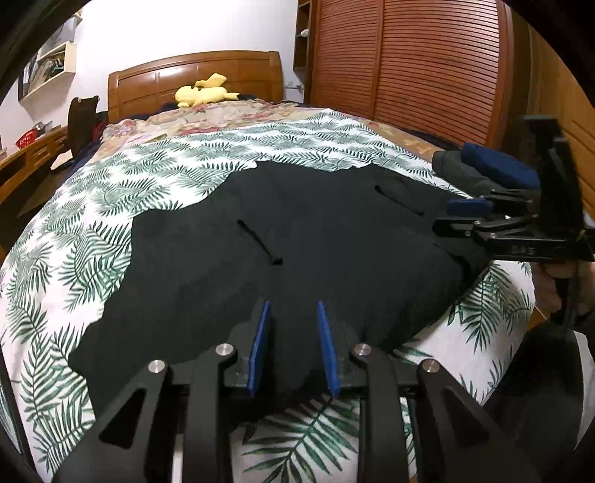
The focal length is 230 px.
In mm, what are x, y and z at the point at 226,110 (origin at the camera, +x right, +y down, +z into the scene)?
(-440, -869, 1210)

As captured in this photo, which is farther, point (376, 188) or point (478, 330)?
point (376, 188)

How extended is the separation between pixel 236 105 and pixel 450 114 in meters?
1.27

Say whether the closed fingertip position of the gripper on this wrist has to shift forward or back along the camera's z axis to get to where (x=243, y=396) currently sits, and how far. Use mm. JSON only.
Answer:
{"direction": "back", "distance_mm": 68}

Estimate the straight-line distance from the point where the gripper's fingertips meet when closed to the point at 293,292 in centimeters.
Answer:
3.8

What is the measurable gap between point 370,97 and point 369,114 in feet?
0.34

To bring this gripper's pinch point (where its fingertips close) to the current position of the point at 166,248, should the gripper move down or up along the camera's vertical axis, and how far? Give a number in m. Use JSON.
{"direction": "up", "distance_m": 0.034}

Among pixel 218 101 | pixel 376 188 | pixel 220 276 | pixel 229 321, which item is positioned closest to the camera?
pixel 229 321

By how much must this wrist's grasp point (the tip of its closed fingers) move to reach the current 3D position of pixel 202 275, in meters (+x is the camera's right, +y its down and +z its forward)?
(-0.075, -0.012, 0.044)

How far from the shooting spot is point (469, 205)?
194 mm

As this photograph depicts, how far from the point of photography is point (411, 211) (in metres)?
0.27

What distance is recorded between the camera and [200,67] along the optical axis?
1239mm

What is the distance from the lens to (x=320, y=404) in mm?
123

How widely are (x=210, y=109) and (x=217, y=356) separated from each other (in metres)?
1.58

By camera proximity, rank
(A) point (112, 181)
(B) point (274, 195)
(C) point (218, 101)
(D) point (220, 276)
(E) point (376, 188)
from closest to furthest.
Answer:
(D) point (220, 276) → (B) point (274, 195) → (E) point (376, 188) → (A) point (112, 181) → (C) point (218, 101)

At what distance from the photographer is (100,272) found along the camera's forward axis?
20.3 cm

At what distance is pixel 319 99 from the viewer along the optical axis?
143.4 cm

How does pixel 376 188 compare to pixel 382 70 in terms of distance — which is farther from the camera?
pixel 382 70

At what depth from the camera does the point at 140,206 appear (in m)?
0.33

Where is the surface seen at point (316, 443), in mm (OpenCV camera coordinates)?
(12, 119, 100)

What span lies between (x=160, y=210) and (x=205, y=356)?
0.29 metres

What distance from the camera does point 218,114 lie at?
1175 millimetres

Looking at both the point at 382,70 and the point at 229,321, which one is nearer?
the point at 229,321

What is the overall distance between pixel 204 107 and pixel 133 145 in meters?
0.78

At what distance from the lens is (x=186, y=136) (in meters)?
0.73

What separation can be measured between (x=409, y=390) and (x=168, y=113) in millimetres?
1668

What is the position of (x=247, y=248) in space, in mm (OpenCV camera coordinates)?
(-46, 1, 212)
